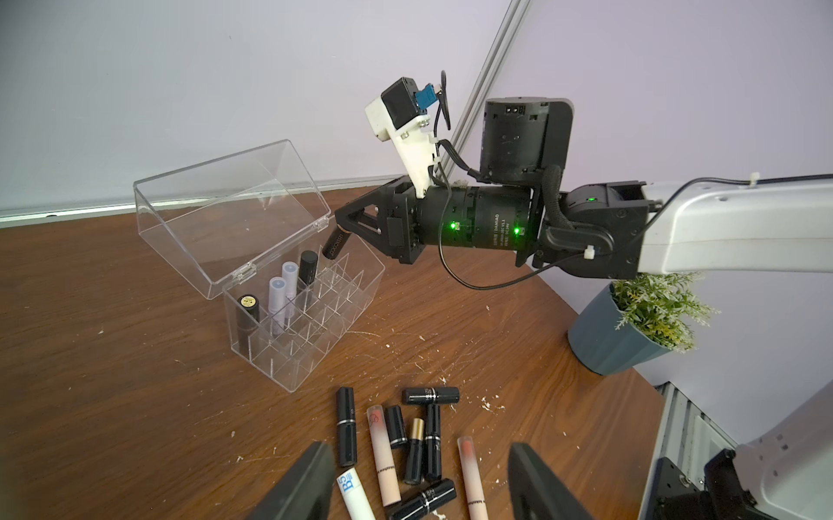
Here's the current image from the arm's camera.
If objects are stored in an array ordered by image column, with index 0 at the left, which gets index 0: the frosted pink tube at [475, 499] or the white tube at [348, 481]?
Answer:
the white tube
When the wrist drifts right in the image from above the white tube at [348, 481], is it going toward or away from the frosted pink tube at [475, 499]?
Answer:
toward
